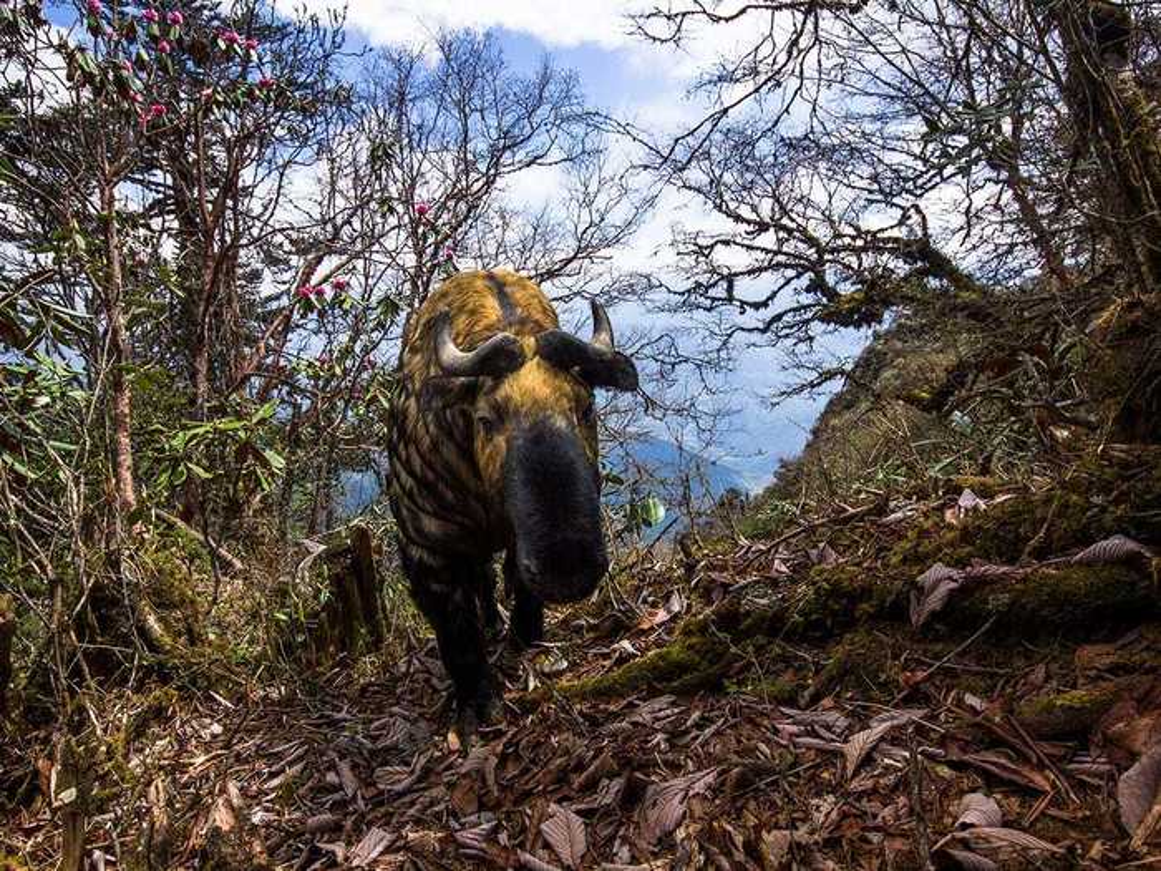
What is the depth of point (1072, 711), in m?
1.93
